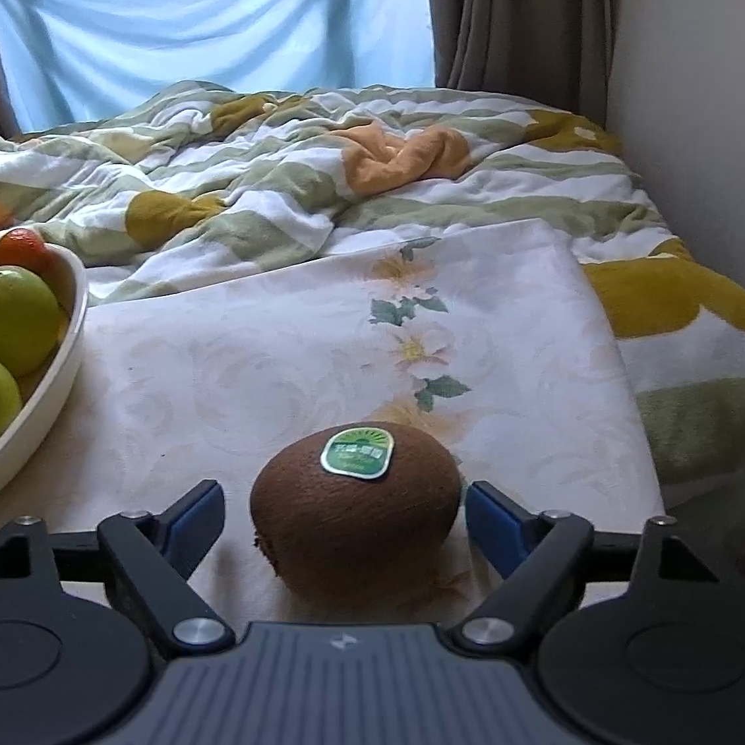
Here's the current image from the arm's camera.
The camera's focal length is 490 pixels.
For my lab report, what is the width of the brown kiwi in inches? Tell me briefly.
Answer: Around 2.1 inches across.
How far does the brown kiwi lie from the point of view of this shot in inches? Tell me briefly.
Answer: 4.4 inches.
